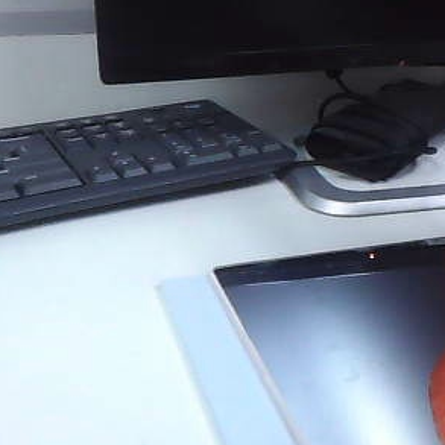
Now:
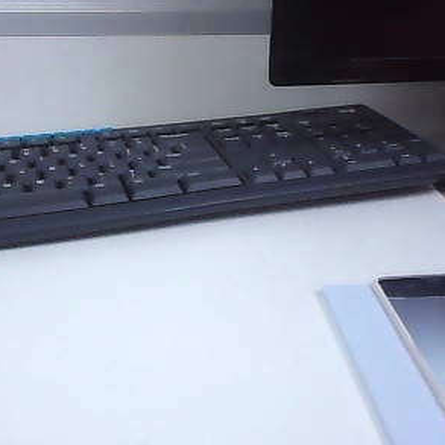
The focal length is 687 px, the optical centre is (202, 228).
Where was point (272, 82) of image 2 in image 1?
[104, 81]
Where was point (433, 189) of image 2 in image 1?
[274, 177]
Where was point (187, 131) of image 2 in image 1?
[30, 133]
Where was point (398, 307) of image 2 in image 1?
[231, 295]
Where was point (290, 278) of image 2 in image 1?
[131, 276]
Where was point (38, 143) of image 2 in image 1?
out of view
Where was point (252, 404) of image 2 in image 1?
[85, 406]
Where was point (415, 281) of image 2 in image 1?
[248, 268]
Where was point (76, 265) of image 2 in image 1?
out of view
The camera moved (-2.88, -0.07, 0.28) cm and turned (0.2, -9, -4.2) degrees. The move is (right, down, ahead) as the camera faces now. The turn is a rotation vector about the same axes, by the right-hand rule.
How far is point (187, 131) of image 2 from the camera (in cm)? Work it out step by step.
In image 1: (30, 133)
Lens distortion: small
Without the rotation = (30, 133) rotated by (-0.2, 9, 4.2) degrees = (148, 130)
Shift in x = 148 - 187 = -39 px
Pixels from centre = 148 - 202 = -54 px
Depth = (focal length * move right - pixels from centre * move ahead) / shift = (687 * (-2.88) - (-54) * 0.28) / (-39) = (-1978.56 - (-15.12)) / (-39) = -1963.44 / (-39) = 50.3 cm
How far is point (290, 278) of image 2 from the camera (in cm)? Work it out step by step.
In image 1: (131, 276)
Lens distortion: small
Without the rotation = (131, 276) rotated by (-0.2, 9, 4.2) degrees = (236, 277)
Shift in x = 236 - 290 = -54 px
Pixels from centre = 236 - 202 = 34 px
Depth = (focal length * move right - pixels from centre * move ahead) / shift = (687 * (-2.88) - 34 * 0.28) / (-54) = (-1978.56 - 9.52) / (-54) = -1988.08 / (-54) = 36.8 cm
